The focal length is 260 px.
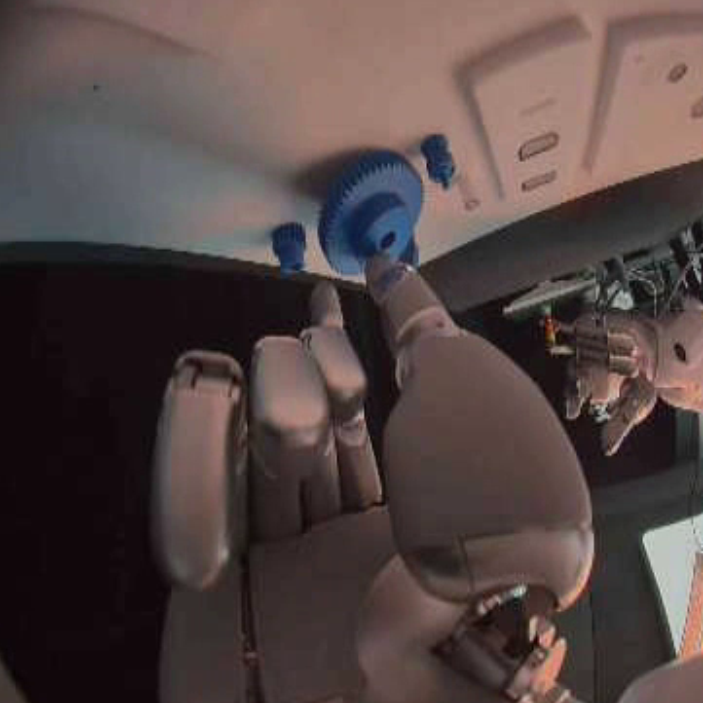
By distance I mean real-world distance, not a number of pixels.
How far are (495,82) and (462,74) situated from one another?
0.51 inches

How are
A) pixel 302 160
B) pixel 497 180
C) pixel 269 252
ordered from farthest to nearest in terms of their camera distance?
pixel 269 252 > pixel 497 180 > pixel 302 160

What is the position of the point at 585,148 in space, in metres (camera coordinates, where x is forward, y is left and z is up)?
(0.095, -0.135, 0.099)

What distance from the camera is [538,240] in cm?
24.0

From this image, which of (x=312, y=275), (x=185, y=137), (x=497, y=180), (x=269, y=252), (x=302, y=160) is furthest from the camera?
(x=312, y=275)

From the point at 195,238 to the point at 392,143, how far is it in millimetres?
116

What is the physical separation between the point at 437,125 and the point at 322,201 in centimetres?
7.0

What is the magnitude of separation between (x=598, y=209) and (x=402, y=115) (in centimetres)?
24.3

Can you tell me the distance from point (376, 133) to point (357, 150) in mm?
12

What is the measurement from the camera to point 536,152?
101 mm

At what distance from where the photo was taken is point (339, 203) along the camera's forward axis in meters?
0.113

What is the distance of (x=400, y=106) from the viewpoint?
0.086 metres

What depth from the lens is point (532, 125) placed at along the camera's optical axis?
0.277 ft

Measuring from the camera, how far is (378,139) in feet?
0.338

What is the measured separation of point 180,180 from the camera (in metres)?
0.093

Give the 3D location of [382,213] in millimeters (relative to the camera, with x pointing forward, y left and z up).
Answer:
(114, -14, 52)

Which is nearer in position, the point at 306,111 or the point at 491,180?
the point at 306,111

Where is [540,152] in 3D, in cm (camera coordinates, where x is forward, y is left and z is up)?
(10.1, -10.0, 8.9)

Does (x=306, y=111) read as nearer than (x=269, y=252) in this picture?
Yes

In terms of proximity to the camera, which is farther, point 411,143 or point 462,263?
point 462,263

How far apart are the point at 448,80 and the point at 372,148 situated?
4.3cm

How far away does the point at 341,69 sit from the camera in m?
0.069

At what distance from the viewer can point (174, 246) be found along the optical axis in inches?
5.24
